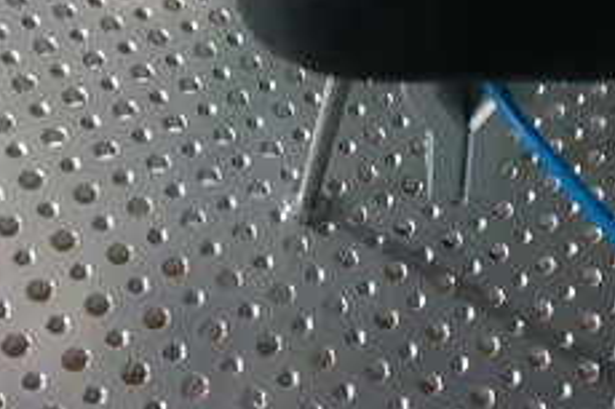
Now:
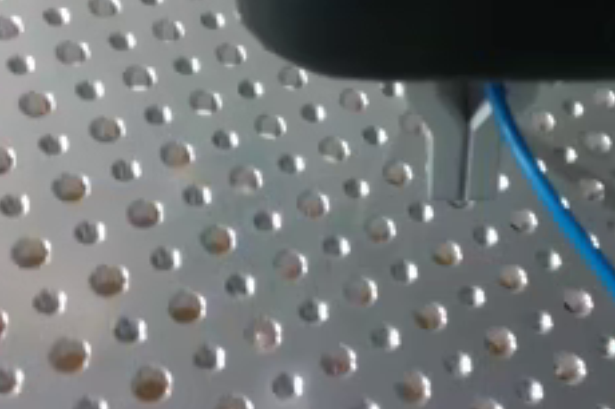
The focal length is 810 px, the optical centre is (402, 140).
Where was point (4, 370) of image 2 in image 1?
out of view
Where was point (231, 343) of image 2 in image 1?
out of view
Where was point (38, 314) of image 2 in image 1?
out of view
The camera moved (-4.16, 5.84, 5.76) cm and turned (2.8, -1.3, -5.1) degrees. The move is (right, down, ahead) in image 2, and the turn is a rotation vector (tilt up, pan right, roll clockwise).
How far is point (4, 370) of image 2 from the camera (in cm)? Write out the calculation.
Same point in image 1: out of view, so can't triangulate
Estimated depth ≈ 18.7 cm
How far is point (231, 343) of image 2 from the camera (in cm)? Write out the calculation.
Same point in image 1: out of view, so can't triangulate
Estimated depth ≈ 20.3 cm
